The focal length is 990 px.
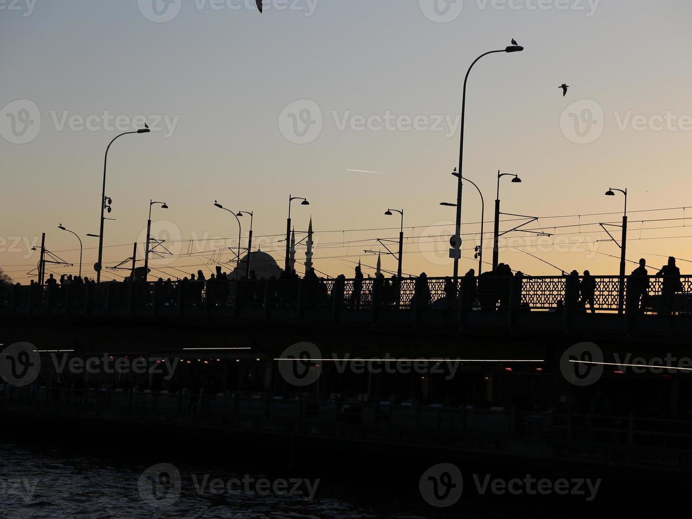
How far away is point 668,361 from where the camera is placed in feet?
91.6

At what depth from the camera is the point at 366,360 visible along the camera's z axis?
1480 inches

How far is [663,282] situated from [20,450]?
29238 mm

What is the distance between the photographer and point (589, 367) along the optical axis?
32160mm

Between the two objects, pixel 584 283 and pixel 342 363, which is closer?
pixel 584 283

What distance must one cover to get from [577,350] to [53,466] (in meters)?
20.4

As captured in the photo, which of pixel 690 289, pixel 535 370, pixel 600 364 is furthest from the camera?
pixel 535 370

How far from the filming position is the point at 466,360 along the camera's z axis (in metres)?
33.6

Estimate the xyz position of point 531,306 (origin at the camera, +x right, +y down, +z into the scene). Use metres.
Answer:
(5.41, 1.38, 28.73)

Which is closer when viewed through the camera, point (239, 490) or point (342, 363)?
point (239, 490)

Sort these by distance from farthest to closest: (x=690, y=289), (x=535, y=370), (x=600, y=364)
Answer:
(x=535, y=370) > (x=600, y=364) > (x=690, y=289)

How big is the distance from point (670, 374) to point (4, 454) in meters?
26.8

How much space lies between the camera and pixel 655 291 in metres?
26.2

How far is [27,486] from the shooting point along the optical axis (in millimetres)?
33015

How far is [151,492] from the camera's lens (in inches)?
1259

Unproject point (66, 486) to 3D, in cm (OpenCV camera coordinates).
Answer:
(-925, 754, 3299)

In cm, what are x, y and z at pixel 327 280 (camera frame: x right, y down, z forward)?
(-64, 73, 3439)

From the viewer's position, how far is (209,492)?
31917 mm

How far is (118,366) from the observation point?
5712 cm

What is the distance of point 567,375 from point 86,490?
15.9 meters

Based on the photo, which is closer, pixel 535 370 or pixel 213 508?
pixel 213 508

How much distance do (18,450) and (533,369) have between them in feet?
73.6

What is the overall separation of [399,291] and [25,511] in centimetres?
1315
